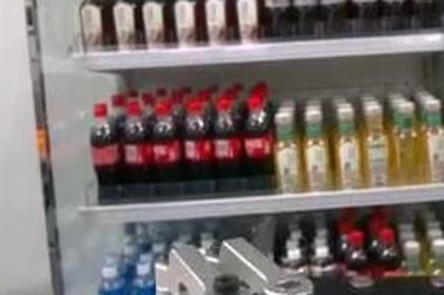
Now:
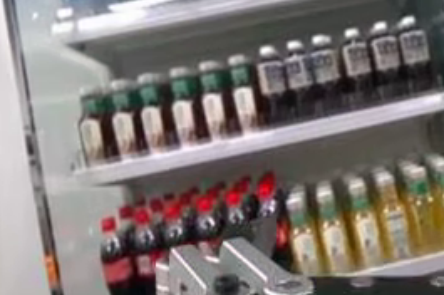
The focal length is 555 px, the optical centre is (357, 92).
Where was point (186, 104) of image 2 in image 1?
[189, 5]
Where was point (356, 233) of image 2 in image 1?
[337, 156]
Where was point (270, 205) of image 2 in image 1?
[259, 116]
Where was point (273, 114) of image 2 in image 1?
[274, 28]
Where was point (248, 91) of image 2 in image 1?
[252, 1]
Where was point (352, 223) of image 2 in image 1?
[336, 146]
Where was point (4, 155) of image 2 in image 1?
[2, 33]
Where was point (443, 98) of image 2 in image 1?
[443, 38]
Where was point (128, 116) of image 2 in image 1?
[129, 7]
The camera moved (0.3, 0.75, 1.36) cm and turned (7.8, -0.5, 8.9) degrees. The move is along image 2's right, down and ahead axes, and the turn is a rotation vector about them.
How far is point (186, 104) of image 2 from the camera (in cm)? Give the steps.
Match in image 1: (189, 5)
Lens distortion: small
Without the rotation = (189, 5) rotated by (-7.8, 0.5, -8.9) degrees = (190, 107)
Parallax in x = 190 - 186 = 4 px, too small to triangulate
Depth ~ 131.4 cm
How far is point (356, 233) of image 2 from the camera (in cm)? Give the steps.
Match in image 1: (337, 156)
Lens distortion: small
Without the rotation = (337, 156) rotated by (-7.8, 0.5, -8.9) degrees = (358, 236)
Parallax in y = 236 - 233 = 3 px, too small to triangulate
Depth ~ 129.6 cm
